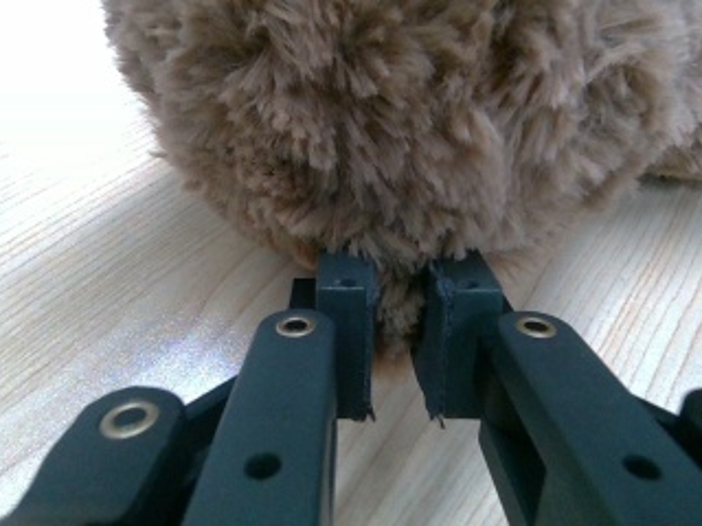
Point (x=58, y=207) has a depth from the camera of 14.8 cm.
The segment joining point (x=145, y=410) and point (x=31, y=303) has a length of 9.3 cm.
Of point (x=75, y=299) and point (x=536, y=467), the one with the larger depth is point (x=75, y=299).
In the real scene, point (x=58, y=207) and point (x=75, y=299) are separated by 3.4 cm, point to point.
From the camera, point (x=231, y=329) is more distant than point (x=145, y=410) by 7.1 cm.
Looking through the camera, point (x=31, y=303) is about 13.2 cm away.
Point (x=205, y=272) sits 14.2 cm from the camera.
